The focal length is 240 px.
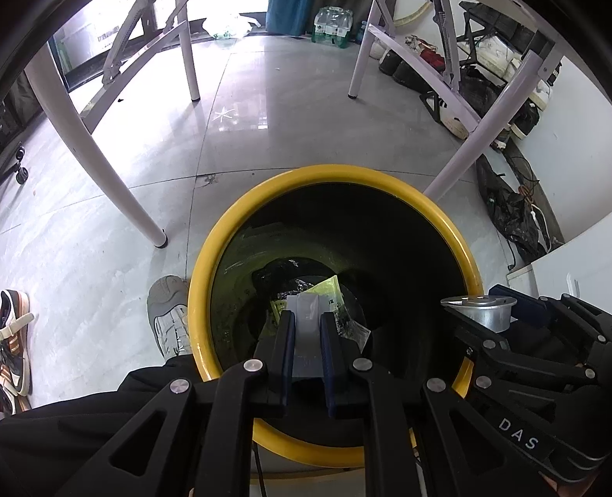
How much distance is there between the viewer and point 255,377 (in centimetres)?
6.9

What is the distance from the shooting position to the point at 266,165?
491 mm

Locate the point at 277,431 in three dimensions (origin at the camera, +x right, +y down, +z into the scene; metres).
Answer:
(-0.018, 0.114, 0.118)

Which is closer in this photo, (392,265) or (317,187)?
(317,187)

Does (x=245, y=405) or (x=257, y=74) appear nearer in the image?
(x=245, y=405)

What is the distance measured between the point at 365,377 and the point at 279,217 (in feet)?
0.544

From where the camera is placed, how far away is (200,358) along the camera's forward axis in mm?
124

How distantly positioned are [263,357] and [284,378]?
1.5 centimetres

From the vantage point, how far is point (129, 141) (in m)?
0.494

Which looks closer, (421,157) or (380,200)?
(380,200)

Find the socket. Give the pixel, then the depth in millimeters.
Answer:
(480, 313), 105 millimeters

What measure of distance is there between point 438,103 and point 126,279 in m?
1.047

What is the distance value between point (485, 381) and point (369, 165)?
532 millimetres

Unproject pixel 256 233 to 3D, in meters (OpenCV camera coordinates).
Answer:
(-0.043, -0.013, 0.203)

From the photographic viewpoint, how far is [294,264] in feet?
1.244

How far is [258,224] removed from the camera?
195 mm

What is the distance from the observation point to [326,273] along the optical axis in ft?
1.253

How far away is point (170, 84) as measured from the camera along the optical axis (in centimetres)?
62.2
